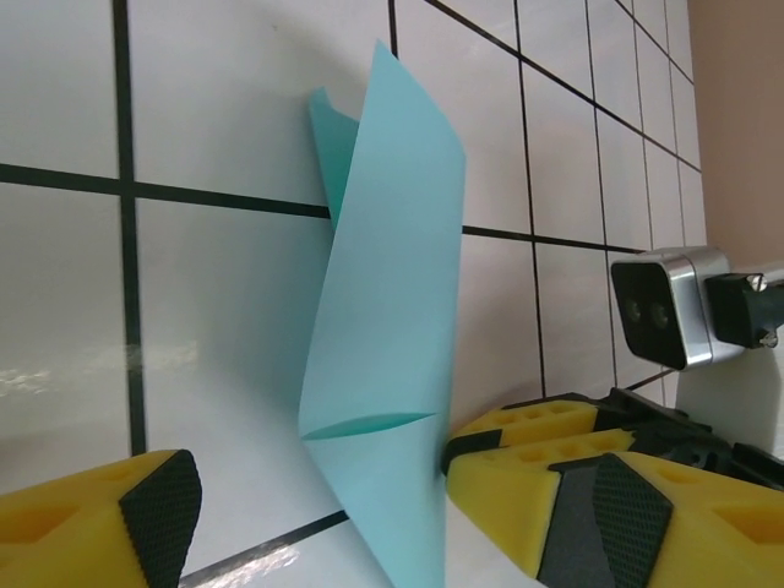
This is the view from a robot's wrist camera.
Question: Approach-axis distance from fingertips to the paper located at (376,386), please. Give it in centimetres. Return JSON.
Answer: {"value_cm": 6}

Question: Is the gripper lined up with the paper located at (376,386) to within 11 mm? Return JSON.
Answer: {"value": false}

